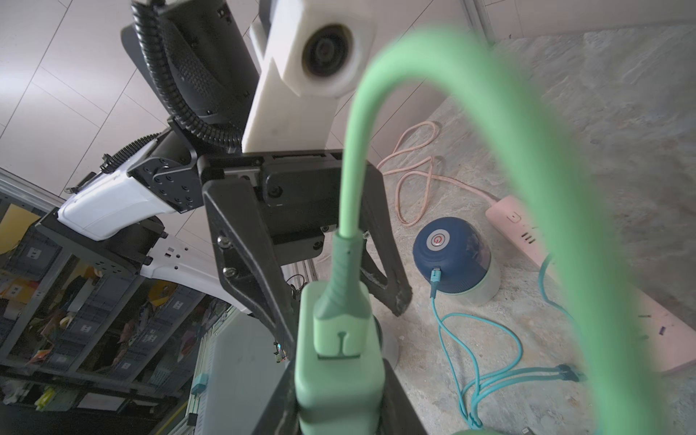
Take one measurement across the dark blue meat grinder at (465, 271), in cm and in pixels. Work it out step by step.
True span ≈ 12.7 cm
Edges: (427, 224), (488, 300)
Apparent span = √((488 − 427)² + (300 − 224)²) = 97 px
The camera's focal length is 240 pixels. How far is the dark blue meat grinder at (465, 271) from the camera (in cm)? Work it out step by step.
Distance from the camera = focal length × true span ÷ apparent span = 240 × 12.7 ÷ 97 = 31.4 cm
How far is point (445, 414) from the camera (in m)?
0.313
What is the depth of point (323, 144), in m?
0.161
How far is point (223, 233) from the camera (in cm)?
14.2
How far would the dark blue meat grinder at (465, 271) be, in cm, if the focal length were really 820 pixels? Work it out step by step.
Distance from the camera = focal length × true span ÷ apparent span = 820 × 12.7 ÷ 97 = 107.4 cm
